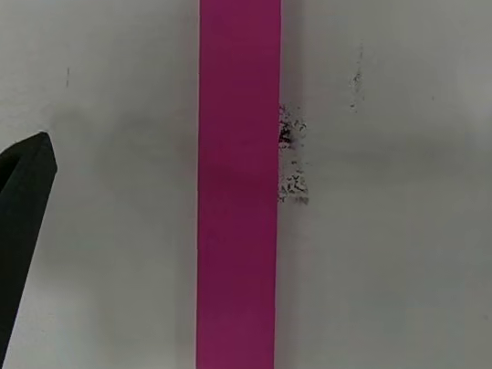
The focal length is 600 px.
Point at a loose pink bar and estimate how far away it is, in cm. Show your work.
Location: (238, 159)
Opposite edges: (198, 159), (277, 160)
Size in the image = √((277 − 198)² + (160 − 159)²) = 79 px
True size ≈ 1.8 cm
Distance = focal length × true size / size in the image = 600 × 1.8 / 79 = 13.7 cm
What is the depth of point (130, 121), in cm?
13.9
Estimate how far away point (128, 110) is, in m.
0.138
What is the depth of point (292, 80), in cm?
13.7
